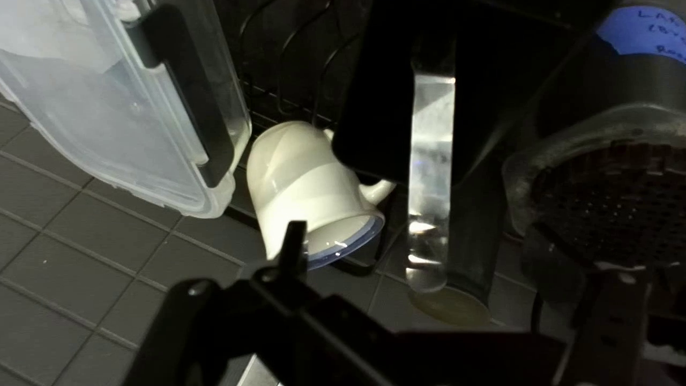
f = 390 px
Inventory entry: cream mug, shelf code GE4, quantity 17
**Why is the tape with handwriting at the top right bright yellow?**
The tape with handwriting is actually blue, not yellow.

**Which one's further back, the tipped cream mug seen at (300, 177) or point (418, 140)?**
tipped cream mug seen at (300, 177)

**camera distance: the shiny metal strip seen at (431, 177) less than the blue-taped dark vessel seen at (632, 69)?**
yes

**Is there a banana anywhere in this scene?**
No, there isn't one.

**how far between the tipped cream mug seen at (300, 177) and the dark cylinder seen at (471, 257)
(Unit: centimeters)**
13.4

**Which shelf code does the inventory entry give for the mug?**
The entry gives the shelf code as GE4.

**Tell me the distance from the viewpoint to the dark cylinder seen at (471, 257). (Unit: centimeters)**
28.2

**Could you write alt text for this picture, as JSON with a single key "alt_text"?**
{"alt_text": "A cream mug with a blue rim lies tipped over on a dark tiled surface, beside a clear plastic container and several dark objects."}

